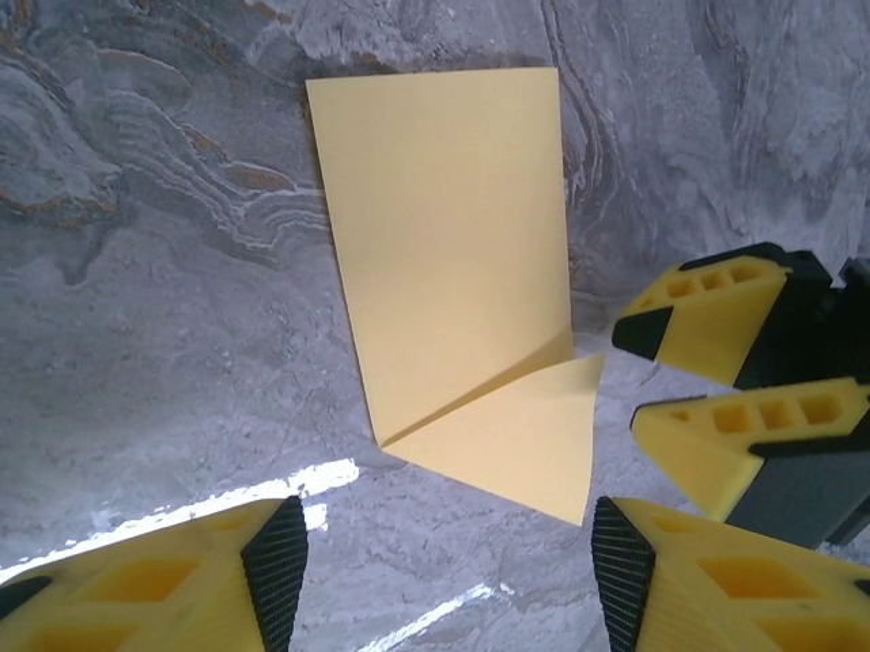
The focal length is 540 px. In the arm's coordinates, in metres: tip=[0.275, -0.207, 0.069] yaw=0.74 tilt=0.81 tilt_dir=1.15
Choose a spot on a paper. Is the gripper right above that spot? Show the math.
Paper: pixel (442, 162)
Spot straight below the gripper: (290, 439)
Offset right in the image: about 0.051 m
Offset up in the image: about 0.072 m
Image right, in the arm's axes = (cos(yaw), sin(yaw)) = (cos(0.74), sin(0.74)) = (0.738, 0.674)
Image up, in the arm's axes = (-sin(yaw), cos(yaw)) = (-0.674, 0.738)
Move = offset right * image right + offset up * image up = 0.051 * (0.738, 0.674) + 0.072 * (-0.674, 0.738) = (-0.011, 0.088) m
Goal = tip + move = (0.275, -0.207) + (-0.011, 0.088) = (0.264, -0.119) m
Distance to move = sqrt((-0.011)^2 + 0.088^2) = 0.089 m
Lined up (within 0.02 m)? 0.089 >= 0.02, so no
